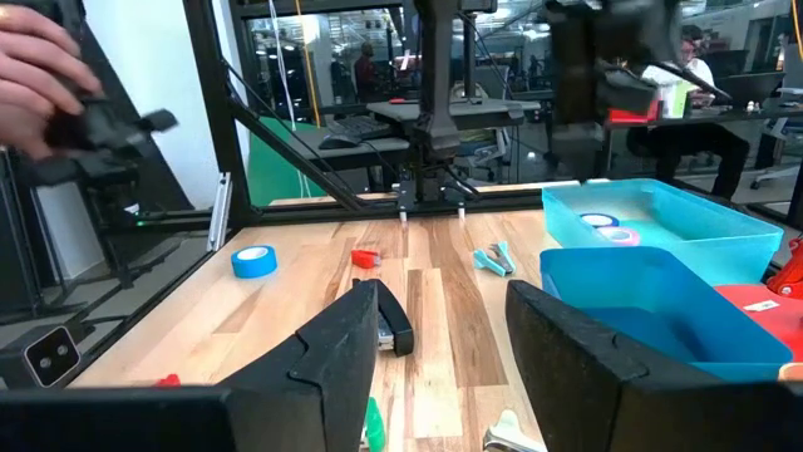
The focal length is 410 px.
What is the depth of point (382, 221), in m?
0.758
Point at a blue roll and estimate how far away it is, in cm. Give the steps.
Pixel: (255, 258)
Endpoints: (232, 265), (275, 258)
Size in the image = sqrt((275 - 232)**2 + (265 - 258)**2) = 44 px
Physical size ~ 5.9 cm
Depth = focal length * physical size / size in the image = 410 * 5.9 / 44 = 55.0 cm
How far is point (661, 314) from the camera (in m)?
0.406
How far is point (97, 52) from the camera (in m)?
2.293
